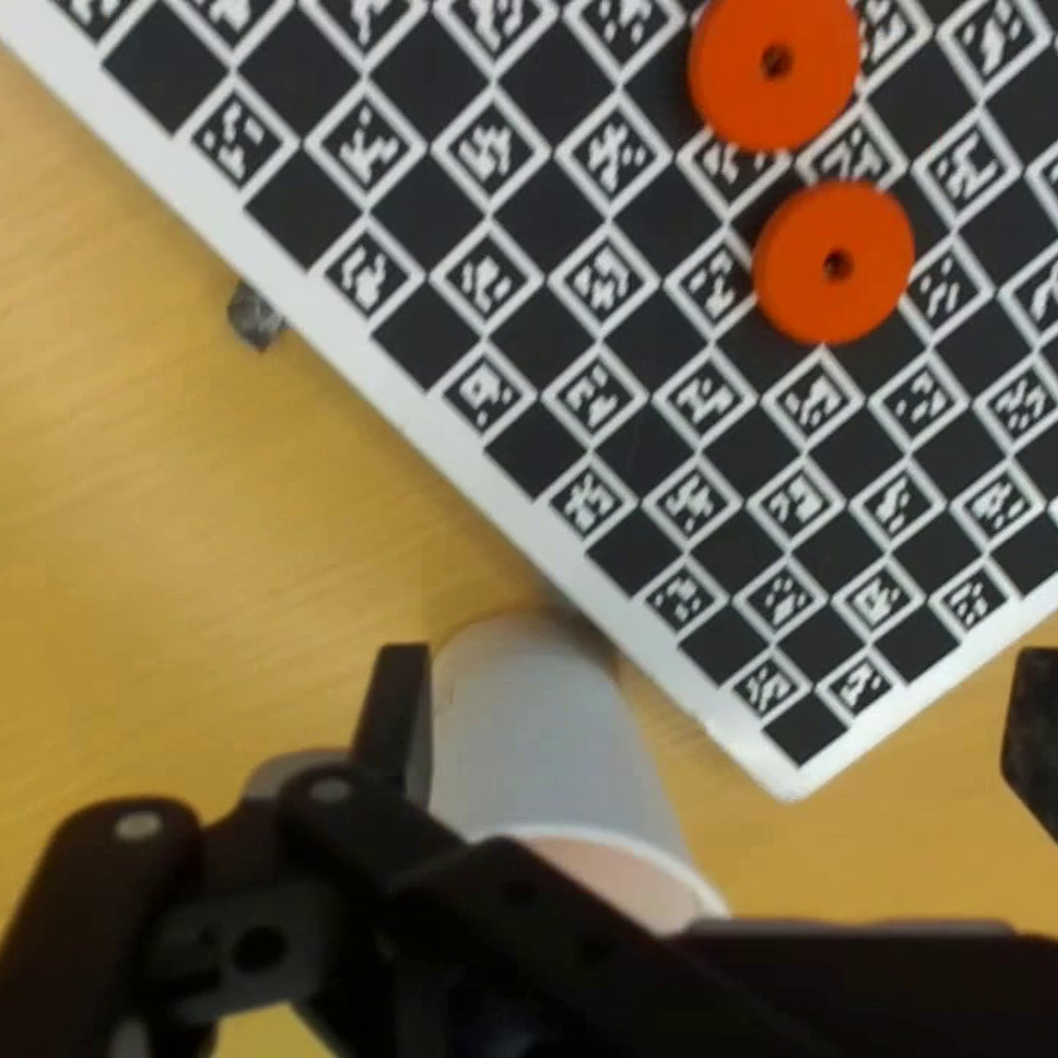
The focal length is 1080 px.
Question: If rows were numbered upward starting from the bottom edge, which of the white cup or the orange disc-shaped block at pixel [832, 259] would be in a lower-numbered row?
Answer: The white cup.

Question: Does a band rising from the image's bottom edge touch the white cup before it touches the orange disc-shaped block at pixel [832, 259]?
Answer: Yes.

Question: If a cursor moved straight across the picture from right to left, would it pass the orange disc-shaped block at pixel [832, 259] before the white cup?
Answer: Yes.

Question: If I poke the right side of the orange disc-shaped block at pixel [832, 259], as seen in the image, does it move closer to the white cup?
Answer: Yes.

